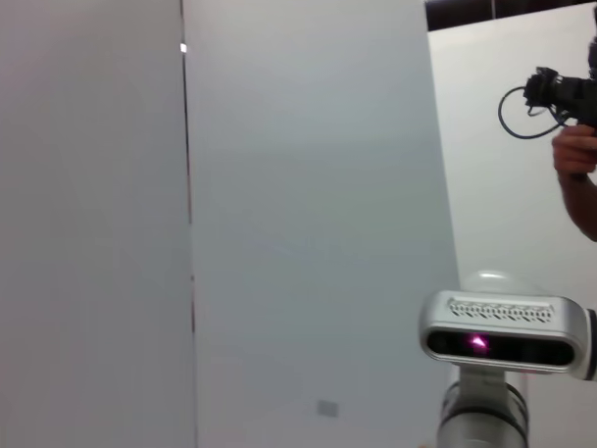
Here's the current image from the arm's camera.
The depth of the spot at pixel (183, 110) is 40.4 inches.
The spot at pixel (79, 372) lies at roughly 26.8 inches from the camera.
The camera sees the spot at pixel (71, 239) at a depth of 27.5 inches.
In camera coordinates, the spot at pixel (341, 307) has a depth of 35.8 inches.
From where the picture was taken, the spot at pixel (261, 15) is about 40.8 inches away.
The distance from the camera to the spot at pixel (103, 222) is 30.1 inches.
